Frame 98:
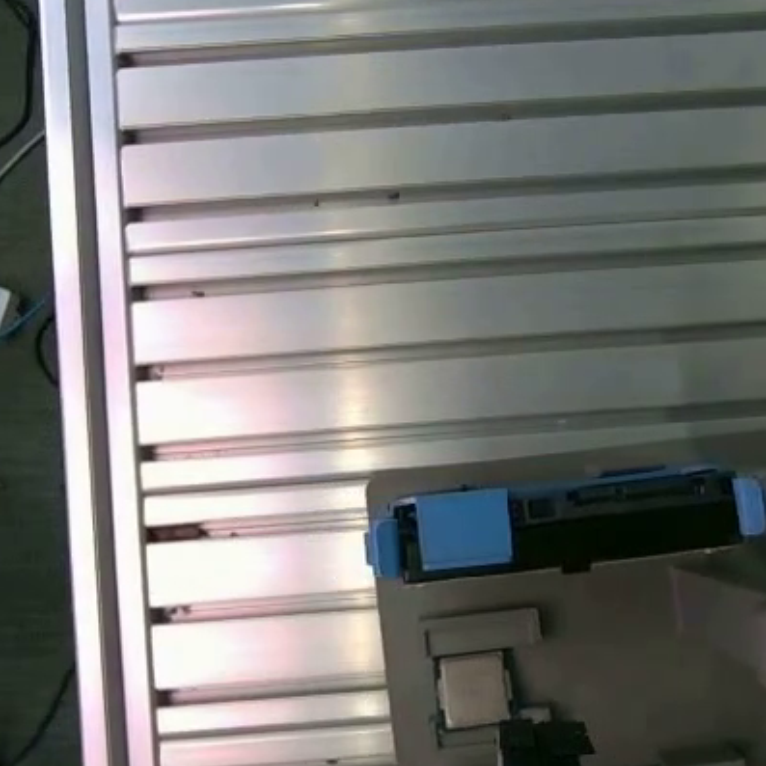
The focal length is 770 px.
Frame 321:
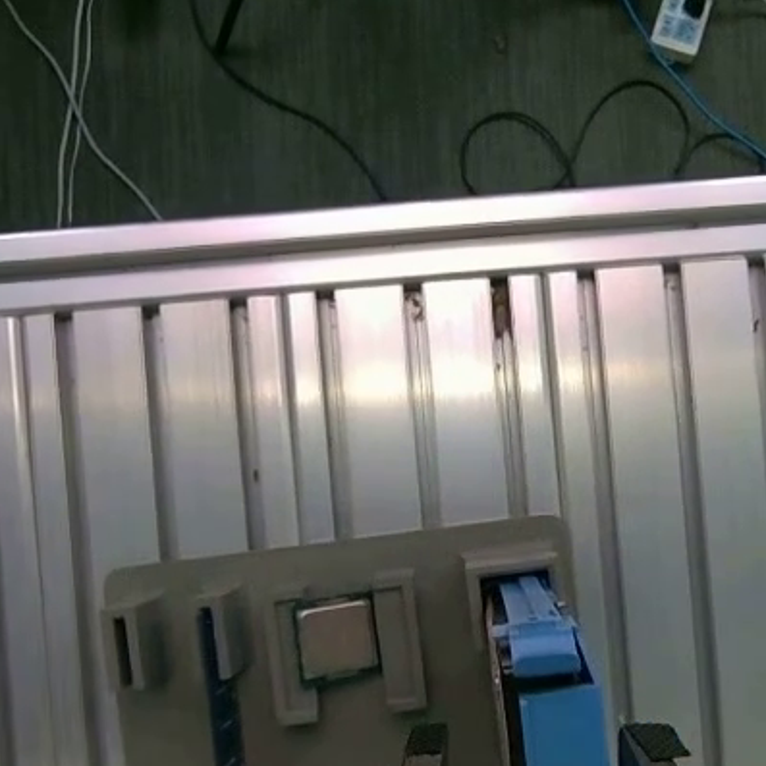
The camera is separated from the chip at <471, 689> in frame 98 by 0.357 m.
